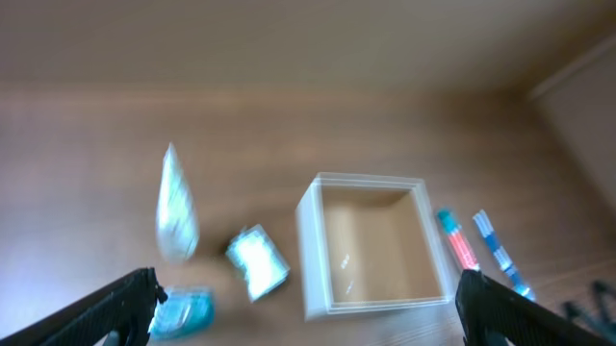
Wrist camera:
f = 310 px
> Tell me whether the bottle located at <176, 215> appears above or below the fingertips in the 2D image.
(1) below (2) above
(2) above
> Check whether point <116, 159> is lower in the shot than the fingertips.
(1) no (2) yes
(1) no
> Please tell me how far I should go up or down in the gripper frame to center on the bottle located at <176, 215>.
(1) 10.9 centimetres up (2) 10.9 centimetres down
(2) 10.9 centimetres down
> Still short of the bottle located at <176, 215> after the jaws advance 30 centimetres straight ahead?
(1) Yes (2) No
(2) No
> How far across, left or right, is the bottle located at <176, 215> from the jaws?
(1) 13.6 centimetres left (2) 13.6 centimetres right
(1) 13.6 centimetres left
